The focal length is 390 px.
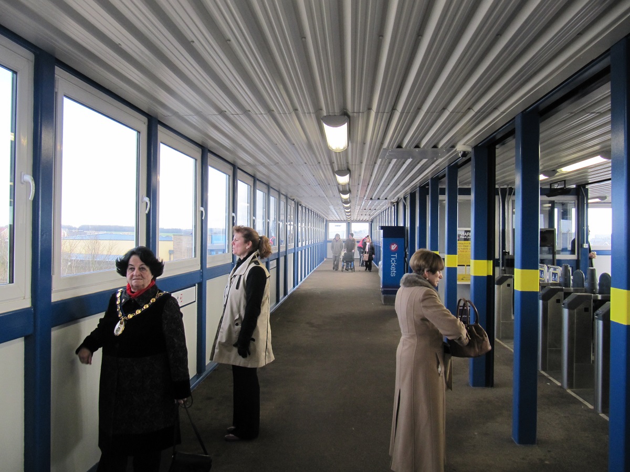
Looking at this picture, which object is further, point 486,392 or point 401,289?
point 486,392

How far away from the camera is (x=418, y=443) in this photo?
7.48 feet

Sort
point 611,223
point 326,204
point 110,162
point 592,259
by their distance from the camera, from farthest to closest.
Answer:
point 326,204
point 592,259
point 110,162
point 611,223

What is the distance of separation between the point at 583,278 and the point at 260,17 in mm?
6179

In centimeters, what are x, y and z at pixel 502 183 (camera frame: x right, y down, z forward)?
(379, -106, 789)

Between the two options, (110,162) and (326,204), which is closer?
(110,162)

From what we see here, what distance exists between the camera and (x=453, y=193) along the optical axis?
530cm

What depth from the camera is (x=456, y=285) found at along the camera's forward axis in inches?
213

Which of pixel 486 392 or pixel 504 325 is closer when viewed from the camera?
pixel 486 392

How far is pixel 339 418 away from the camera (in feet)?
11.1

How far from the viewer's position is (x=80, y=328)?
2.42m

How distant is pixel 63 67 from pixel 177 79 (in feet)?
2.07

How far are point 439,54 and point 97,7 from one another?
1.73 metres

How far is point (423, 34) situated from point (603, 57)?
1.01 meters

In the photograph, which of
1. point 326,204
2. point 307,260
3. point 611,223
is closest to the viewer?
point 611,223

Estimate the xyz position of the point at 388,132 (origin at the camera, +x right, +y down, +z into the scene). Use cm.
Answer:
(74, -104, 389)

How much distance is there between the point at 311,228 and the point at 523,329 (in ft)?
46.5

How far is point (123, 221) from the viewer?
2982mm

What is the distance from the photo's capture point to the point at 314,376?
4410 mm

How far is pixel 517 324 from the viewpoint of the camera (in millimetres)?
3113

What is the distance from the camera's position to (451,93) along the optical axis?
9.11ft

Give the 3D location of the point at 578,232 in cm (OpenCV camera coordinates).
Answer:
(570, -9, 842)

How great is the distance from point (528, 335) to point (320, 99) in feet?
8.01
